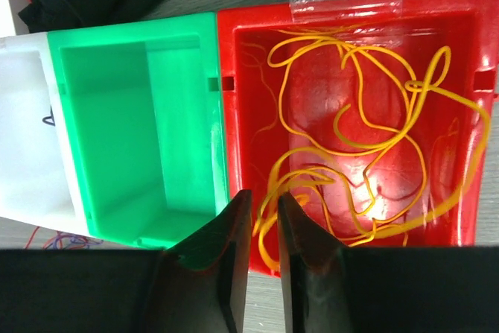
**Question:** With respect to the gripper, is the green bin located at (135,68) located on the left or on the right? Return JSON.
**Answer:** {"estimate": "left"}

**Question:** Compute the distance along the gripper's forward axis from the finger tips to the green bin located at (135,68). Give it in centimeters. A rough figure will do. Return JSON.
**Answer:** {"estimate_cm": 13}

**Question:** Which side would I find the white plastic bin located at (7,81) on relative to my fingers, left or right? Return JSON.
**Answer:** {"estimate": "left"}

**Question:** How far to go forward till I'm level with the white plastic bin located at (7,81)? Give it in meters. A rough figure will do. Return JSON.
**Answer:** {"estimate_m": 0.14}

